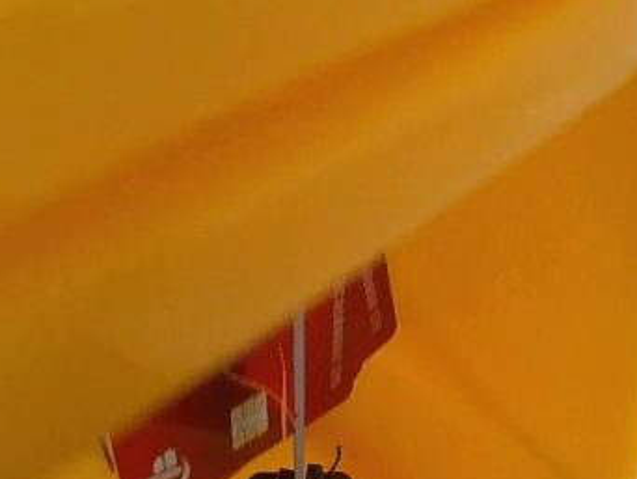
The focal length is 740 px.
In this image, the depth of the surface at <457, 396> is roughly 0.150 meters.
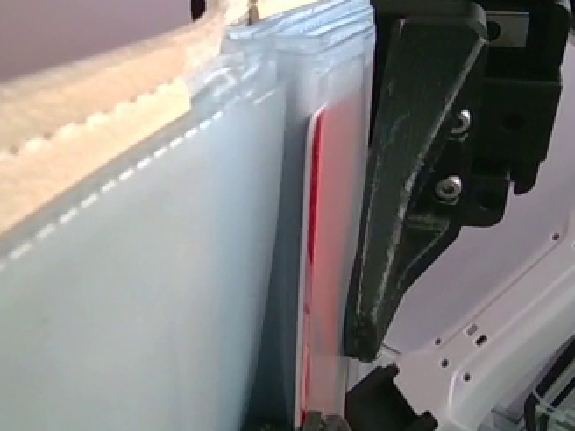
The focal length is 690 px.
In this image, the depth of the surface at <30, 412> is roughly 0.062 meters.
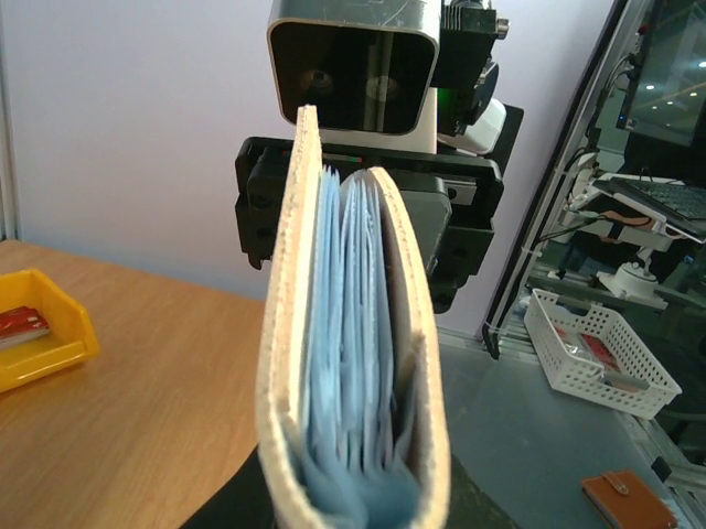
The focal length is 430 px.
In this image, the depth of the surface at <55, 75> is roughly 0.754 meters.
